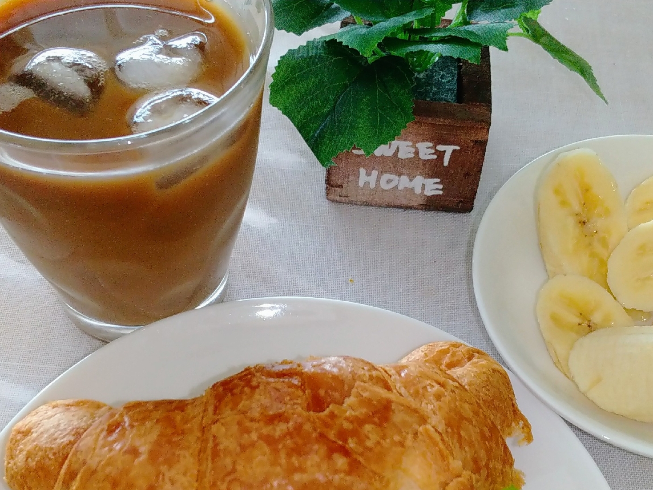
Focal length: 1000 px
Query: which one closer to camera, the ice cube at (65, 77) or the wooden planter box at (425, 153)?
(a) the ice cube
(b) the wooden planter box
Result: a
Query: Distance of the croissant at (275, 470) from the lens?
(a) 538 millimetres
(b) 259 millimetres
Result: b
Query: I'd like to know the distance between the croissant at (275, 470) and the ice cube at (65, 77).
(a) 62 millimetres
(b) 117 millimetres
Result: b
